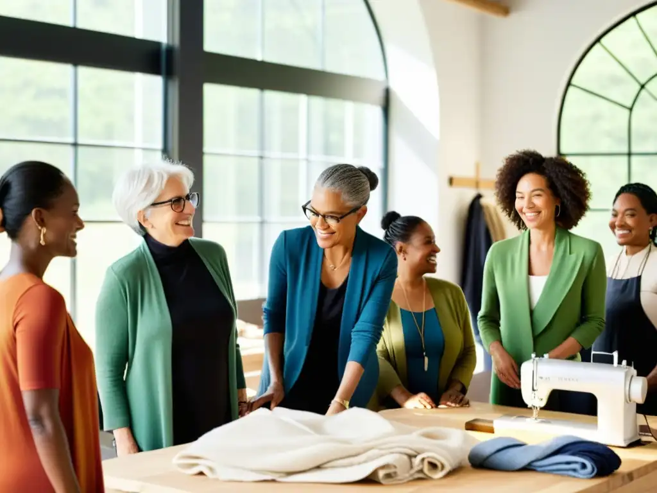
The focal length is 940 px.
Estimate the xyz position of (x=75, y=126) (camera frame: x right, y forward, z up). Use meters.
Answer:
(-1.22, 4.56, 0.58)

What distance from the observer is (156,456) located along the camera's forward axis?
2.46 meters

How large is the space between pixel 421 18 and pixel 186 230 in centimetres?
396

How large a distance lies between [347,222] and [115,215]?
2180 mm

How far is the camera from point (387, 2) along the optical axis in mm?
6352

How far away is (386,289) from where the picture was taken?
118 inches

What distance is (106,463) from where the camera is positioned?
2.39m

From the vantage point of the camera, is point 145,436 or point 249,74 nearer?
point 145,436

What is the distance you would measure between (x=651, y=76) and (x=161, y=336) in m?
4.64

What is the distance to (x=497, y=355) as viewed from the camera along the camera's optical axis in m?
3.34

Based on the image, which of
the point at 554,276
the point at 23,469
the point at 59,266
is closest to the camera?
the point at 23,469

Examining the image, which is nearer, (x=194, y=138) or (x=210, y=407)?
(x=210, y=407)

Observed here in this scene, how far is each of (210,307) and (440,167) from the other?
3947 mm

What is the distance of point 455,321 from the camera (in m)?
3.51

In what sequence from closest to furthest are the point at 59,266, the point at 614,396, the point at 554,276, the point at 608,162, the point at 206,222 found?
the point at 614,396
the point at 554,276
the point at 59,266
the point at 206,222
the point at 608,162

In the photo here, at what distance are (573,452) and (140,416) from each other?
3.96 ft

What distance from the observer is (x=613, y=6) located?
6.31m

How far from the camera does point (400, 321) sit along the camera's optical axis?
341 cm

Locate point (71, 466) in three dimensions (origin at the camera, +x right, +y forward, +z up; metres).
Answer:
(-0.47, 1.72, -0.40)

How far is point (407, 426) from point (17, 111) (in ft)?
8.78

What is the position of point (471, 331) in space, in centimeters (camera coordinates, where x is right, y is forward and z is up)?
(54, 358, -32)

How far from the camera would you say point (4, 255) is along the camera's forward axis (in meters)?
4.30
